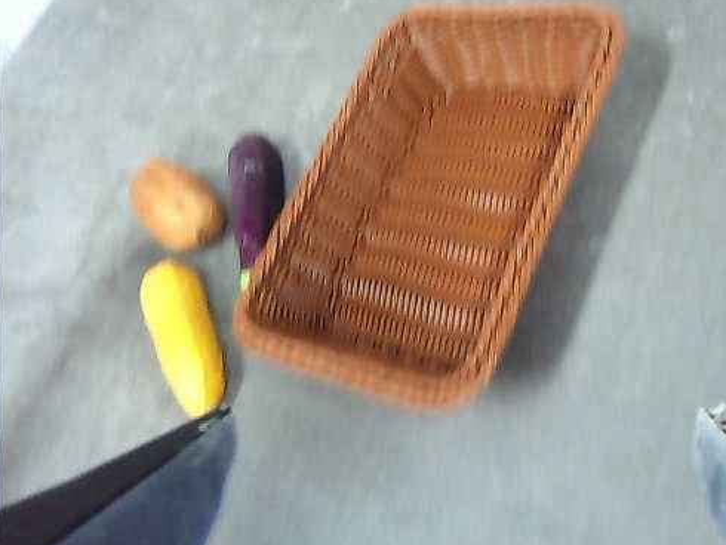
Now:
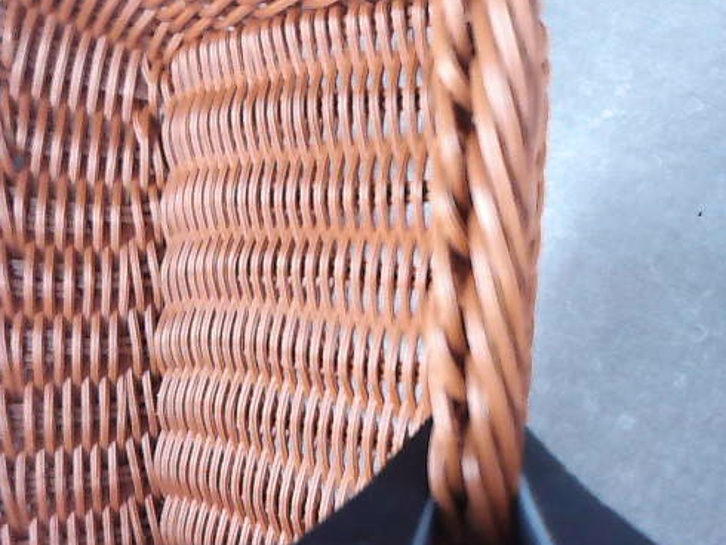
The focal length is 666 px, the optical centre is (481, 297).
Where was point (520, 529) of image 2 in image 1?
on the gripper
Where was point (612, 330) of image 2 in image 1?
hidden
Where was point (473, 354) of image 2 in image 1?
moved
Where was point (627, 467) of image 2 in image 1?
[605, 283]
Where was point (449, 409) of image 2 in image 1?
moved
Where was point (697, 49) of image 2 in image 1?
out of view
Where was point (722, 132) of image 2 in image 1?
out of view
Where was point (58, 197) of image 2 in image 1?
out of view
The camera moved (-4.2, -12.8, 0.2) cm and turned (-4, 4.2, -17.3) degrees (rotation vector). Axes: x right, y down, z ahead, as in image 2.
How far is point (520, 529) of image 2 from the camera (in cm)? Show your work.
Match in image 1: it moves with the camera, so can't triangulate
Estimated depth ~ 9.5 cm
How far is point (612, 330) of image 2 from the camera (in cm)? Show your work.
Match in image 1: hidden, so can't triangulate
Estimated depth ~ 47.1 cm
